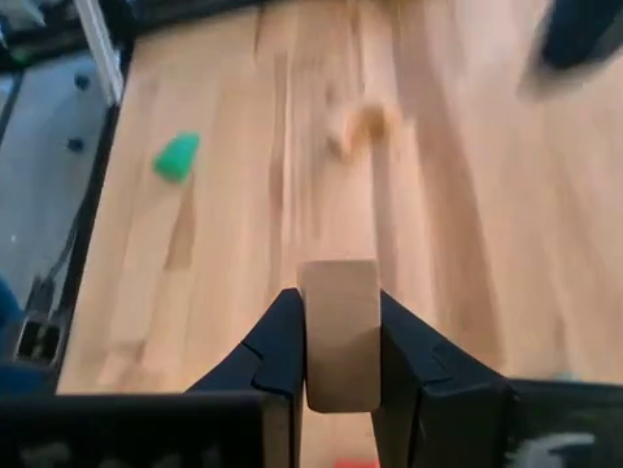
Q: what is distance of the plain wood block at 339,333 to the camera
Reply in plain English.
A: The estimated depth of the plain wood block at 339,333 from the camera is 86 mm.
Q: which one is more distant the spot at pixel 273,117 or the spot at pixel 515,229
Reply in plain English.
A: Between the spot at pixel 273,117 and the spot at pixel 515,229, the more distant from the lens is the spot at pixel 273,117.
Q: Straight-line distance, the plain wood block at 339,333 to the spot at pixel 499,221? Reply in plain English.
A: The real-world distance between the plain wood block at 339,333 and the spot at pixel 499,221 is approximately 310 mm.
